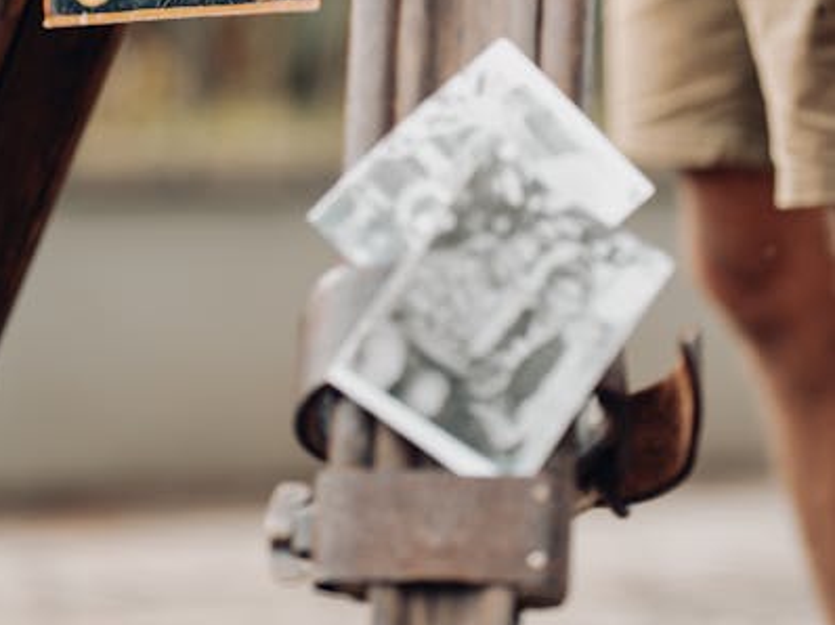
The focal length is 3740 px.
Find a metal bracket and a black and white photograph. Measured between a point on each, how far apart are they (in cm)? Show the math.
Metal bracket: at (424, 531), depth: about 165.0 cm
Black and white photograph: at (464, 160), depth: about 167.9 cm
Offset in the image plane: about 16.4 cm
Depth offset = 167.9 - 165.0 = 2.9 cm
Distance = sqrt(offset in the image plane^2 + depth offset^2) = sqrt(16.4^2 + 2.9^2) = 16.7 cm
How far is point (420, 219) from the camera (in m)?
1.676
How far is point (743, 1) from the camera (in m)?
2.483
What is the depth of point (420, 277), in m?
1.663
